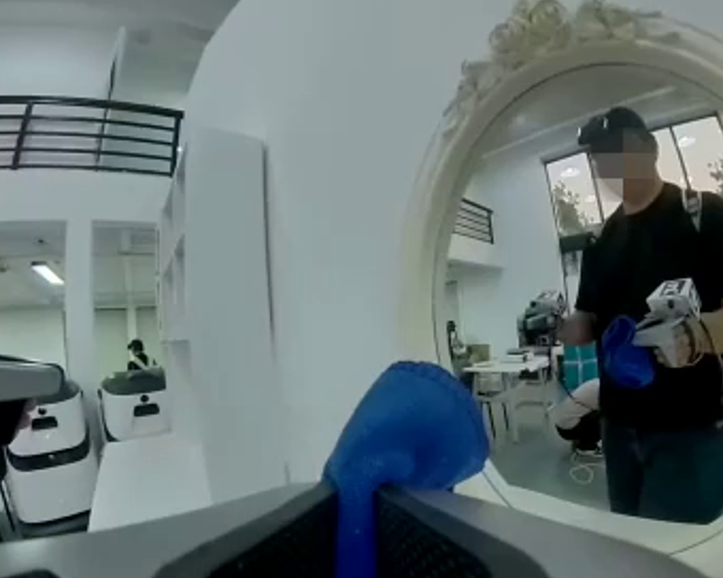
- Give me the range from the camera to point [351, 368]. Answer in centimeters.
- About 65.1 cm.
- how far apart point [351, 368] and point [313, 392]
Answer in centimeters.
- About 18.9 cm.
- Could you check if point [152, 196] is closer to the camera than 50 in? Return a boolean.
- False
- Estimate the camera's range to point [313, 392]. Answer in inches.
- About 30.7 in.
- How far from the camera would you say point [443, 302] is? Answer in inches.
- About 18.8 in.
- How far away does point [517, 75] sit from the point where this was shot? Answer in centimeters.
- About 34.1 cm.
